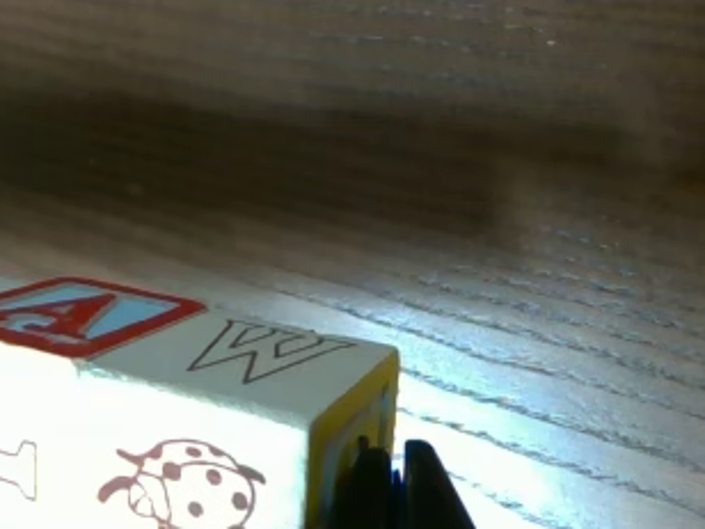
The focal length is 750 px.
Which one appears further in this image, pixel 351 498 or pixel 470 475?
pixel 470 475

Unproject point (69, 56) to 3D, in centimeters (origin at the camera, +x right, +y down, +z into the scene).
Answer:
(-6.6, -4.9, 17.5)

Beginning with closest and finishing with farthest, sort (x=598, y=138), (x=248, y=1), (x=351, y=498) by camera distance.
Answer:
(x=351, y=498), (x=598, y=138), (x=248, y=1)

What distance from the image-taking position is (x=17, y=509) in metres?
0.099

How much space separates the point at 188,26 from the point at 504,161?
0.076 m

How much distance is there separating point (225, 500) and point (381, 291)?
7.6cm

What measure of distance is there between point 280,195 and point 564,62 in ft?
0.212

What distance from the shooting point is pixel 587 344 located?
0.471 ft

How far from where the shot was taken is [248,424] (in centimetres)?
8.4

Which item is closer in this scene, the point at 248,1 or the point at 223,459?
the point at 223,459

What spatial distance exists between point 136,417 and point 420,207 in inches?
3.09

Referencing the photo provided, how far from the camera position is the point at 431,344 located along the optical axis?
155 mm

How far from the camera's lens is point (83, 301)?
0.118 meters

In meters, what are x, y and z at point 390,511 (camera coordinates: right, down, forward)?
(0.004, 0.026, 0.080)

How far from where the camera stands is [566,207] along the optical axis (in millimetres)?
140

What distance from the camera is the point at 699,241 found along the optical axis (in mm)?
133

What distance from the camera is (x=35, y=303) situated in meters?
0.116
